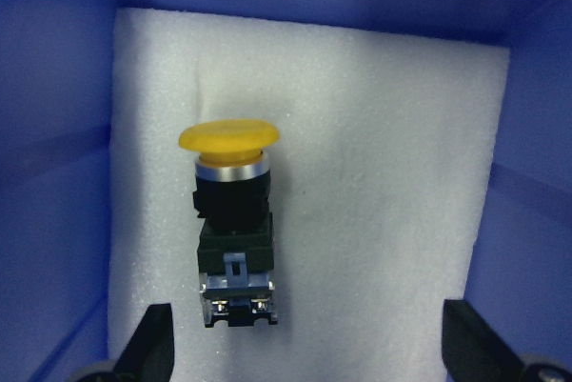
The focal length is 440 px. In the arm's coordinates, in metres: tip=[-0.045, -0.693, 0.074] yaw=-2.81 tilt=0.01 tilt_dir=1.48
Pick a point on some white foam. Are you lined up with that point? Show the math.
White foam: at (384, 117)
Going straight down, the gripper lands at: (297, 266)
Error right in the image ~ 0.040 m
Error up in the image ~ 0.069 m
Image right, in the arm's axes = (cos(yaw), sin(yaw)) = (cos(-2.81), sin(-2.81)) = (-0.946, -0.326)
Image up, in the arm's axes = (-sin(yaw), cos(yaw)) = (0.326, -0.946)
Move = error right * image right + error up * image up = 0.040 * (-0.946, -0.326) + 0.069 * (0.326, -0.946) = (-0.015, -0.078) m
New position = tip + move = (-0.045, -0.693) + (-0.015, -0.078) = (-0.060, -0.771) m
Length of the move = sqrt((-0.015)**2 + (-0.078)**2) = 0.079 m
Lined up (within 0.02 m)? 0.079 >= 0.02, so no
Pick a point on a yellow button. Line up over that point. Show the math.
Yellow button: at (226, 143)
Going straight down, the gripper lands at: (297, 266)
Error right in the image ~ -0.026 m
Error up in the image ~ 0.062 m
Image right, in the arm's axes = (cos(yaw), sin(yaw)) = (cos(-2.81), sin(-2.81)) = (-0.946, -0.326)
Image up, in the arm's axes = (-sin(yaw), cos(yaw)) = (0.326, -0.946)
Move = error right * image right + error up * image up = -0.026 * (-0.946, -0.326) + 0.062 * (0.326, -0.946) = (0.045, -0.050) m
New position = tip + move = (-0.045, -0.693) + (0.045, -0.050) = (0.000, -0.743) m
Length of the move = sqrt(0.045**2 + (-0.050)**2) = 0.067 m
Lined up before the move (within 0.02 m)? 0.067 >= 0.02, so no
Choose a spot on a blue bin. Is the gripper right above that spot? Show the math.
Blue bin: at (42, 0)
Going straight down, the gripper lands at: (297, 266)
Error right in the image ~ -0.082 m
Error up in the image ~ 0.110 m
Image right, in the arm's axes = (cos(yaw), sin(yaw)) = (cos(-2.81), sin(-2.81)) = (-0.946, -0.326)
Image up, in the arm's axes = (-sin(yaw), cos(yaw)) = (0.326, -0.946)
Move = error right * image right + error up * image up = -0.082 * (-0.946, -0.326) + 0.110 * (0.326, -0.946) = (0.113, -0.077) m
New position = tip + move = (-0.045, -0.693) + (0.113, -0.077) = (0.068, -0.770) m
Length of the move = sqrt(0.113**2 + (-0.077)**2) = 0.137 m
Lined up (within 0.02 m)? 0.137 >= 0.02, so no
